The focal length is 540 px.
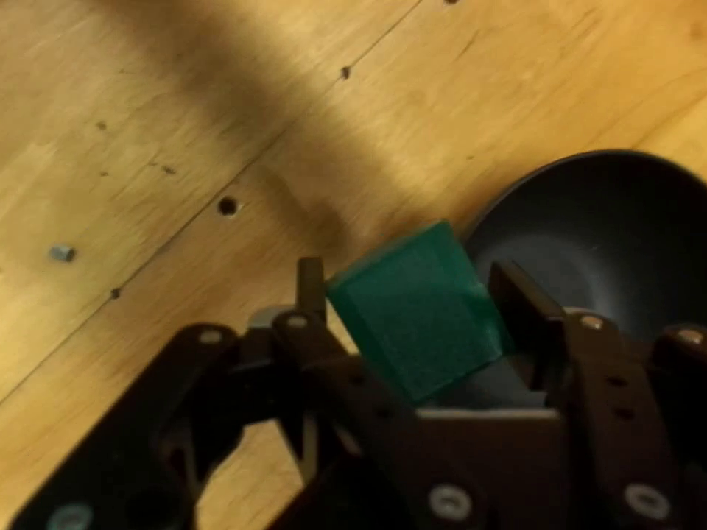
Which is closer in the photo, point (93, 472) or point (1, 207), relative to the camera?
point (93, 472)

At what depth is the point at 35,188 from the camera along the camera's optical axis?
250 mm

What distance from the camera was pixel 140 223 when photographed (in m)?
0.262

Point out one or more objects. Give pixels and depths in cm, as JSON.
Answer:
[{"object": "black bowl", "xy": [637, 220], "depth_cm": 29.6}, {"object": "teal-green block", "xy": [420, 317], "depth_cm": 15.2}]

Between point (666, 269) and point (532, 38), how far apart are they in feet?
0.475

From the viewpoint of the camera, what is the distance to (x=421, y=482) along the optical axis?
0.072 metres

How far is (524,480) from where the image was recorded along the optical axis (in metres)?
0.085

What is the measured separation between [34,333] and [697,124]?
0.384 metres

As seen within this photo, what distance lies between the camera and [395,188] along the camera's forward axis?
0.958 feet

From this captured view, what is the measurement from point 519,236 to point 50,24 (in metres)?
0.261

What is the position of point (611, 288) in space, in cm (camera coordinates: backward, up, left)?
(-31.5, -1.3, -14.4)

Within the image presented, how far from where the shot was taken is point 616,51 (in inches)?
12.61

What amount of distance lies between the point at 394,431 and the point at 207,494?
0.762ft

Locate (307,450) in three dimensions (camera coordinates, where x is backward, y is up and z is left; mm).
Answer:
(-108, -37, 9)

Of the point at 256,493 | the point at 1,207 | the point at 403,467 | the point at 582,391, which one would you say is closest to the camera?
the point at 403,467

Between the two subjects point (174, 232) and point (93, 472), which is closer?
point (93, 472)

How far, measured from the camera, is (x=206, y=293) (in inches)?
10.66

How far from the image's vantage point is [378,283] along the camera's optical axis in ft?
0.498
